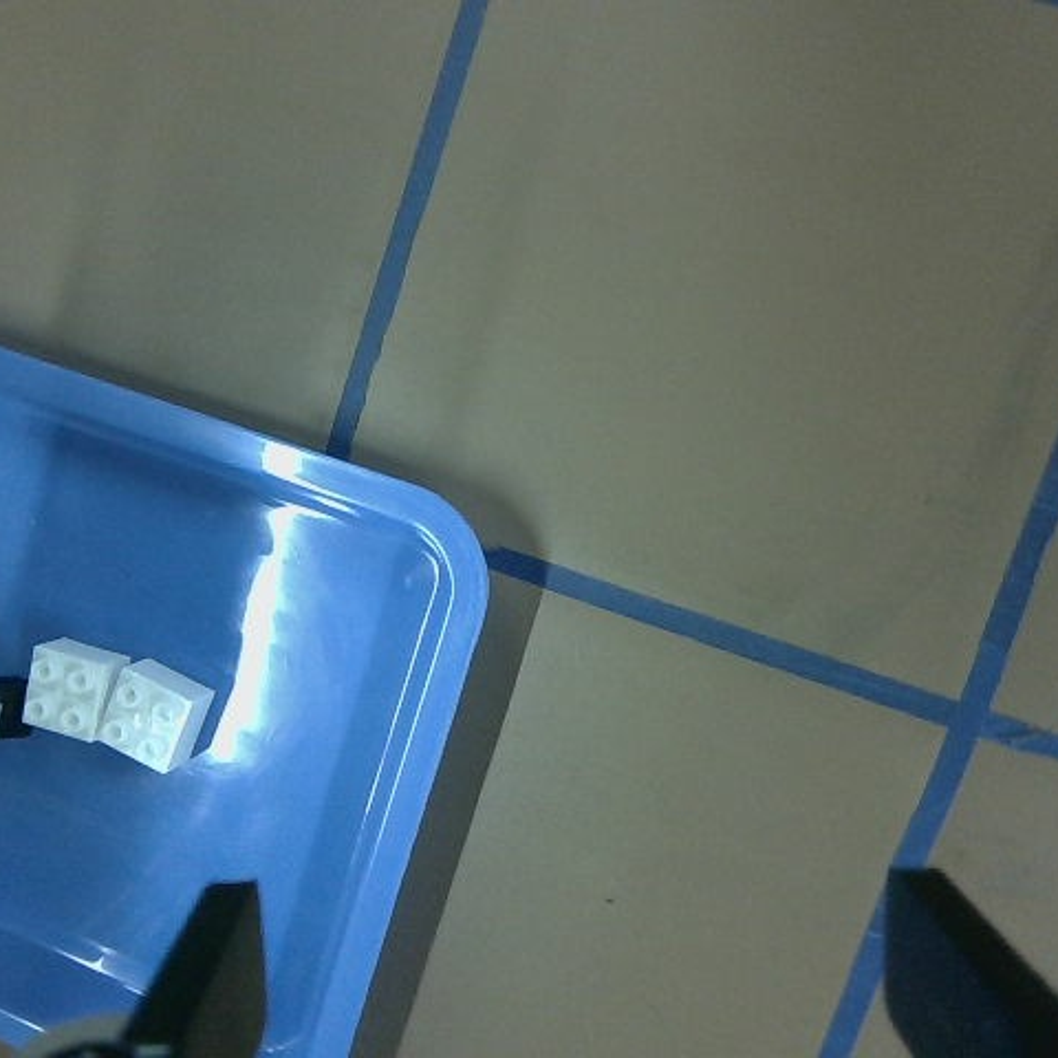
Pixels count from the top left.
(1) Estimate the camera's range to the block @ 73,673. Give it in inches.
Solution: It's 15.7 in away.
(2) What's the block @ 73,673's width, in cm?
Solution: About 3.1 cm.
